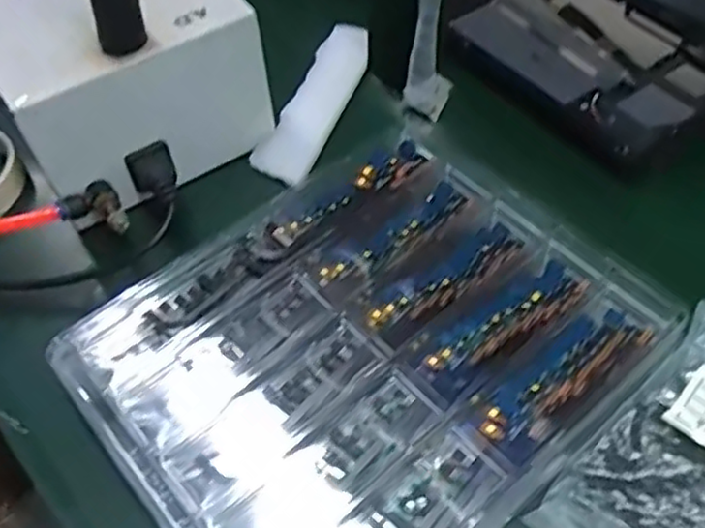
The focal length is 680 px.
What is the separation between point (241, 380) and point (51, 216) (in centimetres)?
17.6

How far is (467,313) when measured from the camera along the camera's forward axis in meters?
0.375

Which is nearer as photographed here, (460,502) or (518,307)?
(460,502)

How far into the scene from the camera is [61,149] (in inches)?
15.78

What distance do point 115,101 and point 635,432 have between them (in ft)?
1.119

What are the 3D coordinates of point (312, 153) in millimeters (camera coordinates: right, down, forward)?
(-29, -79, 491)

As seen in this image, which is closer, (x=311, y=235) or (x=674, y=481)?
(x=674, y=481)

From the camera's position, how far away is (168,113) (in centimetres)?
43.2

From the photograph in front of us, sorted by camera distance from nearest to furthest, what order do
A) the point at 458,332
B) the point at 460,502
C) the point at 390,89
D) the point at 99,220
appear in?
the point at 460,502, the point at 458,332, the point at 99,220, the point at 390,89

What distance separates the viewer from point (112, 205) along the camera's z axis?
1.396 ft

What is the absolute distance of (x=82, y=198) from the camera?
16.89 inches

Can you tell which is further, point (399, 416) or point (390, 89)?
point (390, 89)

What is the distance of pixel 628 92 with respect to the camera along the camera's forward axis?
1.636 feet

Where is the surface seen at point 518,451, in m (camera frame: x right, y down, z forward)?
(0.081, 0.092, 0.328)

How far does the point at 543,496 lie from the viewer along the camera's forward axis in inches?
12.88

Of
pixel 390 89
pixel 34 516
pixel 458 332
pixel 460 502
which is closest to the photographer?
pixel 460 502

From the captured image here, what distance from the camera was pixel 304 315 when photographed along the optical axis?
373 mm

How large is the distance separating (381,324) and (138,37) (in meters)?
0.217

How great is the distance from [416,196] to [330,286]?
86mm

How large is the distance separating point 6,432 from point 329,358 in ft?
0.770

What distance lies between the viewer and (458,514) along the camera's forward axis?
1.013 feet

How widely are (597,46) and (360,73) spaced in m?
0.184

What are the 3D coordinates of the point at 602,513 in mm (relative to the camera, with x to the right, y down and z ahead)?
(122, 122, 325)
